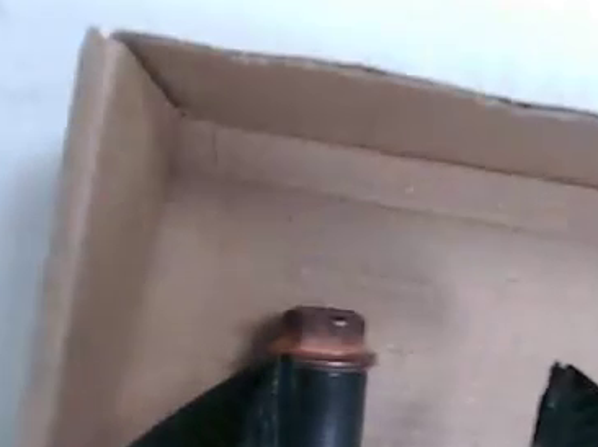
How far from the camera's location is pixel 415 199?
143 millimetres

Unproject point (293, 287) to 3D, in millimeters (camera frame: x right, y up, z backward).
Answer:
(-1, -13, -142)

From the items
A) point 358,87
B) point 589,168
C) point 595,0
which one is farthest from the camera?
point 595,0

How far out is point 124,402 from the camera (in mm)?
139

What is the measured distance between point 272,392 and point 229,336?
0.025 m

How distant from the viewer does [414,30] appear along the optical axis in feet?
0.482

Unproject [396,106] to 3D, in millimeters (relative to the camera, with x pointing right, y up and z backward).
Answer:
(14, 17, -107)

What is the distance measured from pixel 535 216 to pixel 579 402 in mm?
45

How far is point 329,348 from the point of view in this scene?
12.0 cm

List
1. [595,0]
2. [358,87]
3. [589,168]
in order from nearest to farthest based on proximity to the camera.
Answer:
[358,87] < [589,168] < [595,0]

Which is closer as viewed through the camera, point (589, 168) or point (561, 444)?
point (561, 444)

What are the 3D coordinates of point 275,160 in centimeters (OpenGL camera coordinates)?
(-0.4, 1.2, -14.2)

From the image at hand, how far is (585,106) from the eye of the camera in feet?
0.487

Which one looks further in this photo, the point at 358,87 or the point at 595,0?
the point at 595,0

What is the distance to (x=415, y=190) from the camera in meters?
0.143

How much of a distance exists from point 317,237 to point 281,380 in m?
0.033

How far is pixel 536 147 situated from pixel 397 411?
0.194ft

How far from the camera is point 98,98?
97mm

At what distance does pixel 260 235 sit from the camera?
142 mm

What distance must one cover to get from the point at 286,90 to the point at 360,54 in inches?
1.70

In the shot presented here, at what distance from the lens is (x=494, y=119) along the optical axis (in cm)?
10.4

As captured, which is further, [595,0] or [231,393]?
[595,0]

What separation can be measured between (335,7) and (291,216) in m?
0.042
